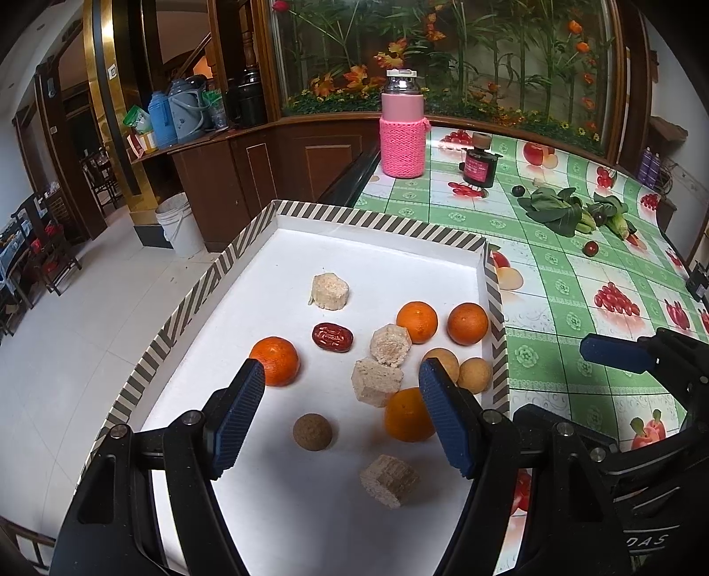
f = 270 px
Question: How far is pixel (152, 289) from pixel (286, 380) in centimetres? Digits only.
Answer: 169.2

Question: How far is the striped tray @ (381, 222) from the red date @ (333, 337) in centimetres? Digits only.
Answer: 13.0

Question: How far is pixel (271, 339) from the brown ball @ (313, 432) in centimetres? Digits only.
Answer: 6.4

